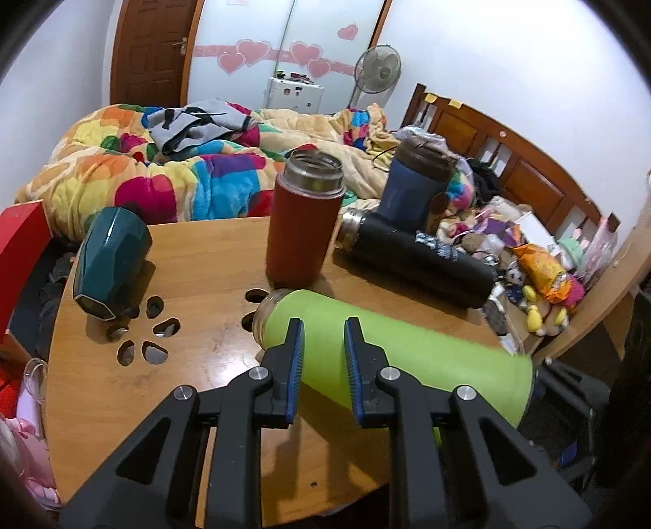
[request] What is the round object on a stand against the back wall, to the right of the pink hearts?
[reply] An electric fan
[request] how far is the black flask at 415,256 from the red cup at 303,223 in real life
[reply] 13.9 centimeters
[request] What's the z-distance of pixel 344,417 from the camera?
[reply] 16.7 centimeters
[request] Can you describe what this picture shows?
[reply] A robot gripper reaches over a wooden table with several tumblers and bottles on it, in a bedroom with a colourful, messy bed behind.
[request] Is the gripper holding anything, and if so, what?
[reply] Its open jaws are at the light green tumbler; no firm grip is visible
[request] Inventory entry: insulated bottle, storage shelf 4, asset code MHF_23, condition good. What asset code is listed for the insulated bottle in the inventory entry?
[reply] MHF_23
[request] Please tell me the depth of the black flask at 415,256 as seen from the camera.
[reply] 26.8 centimeters
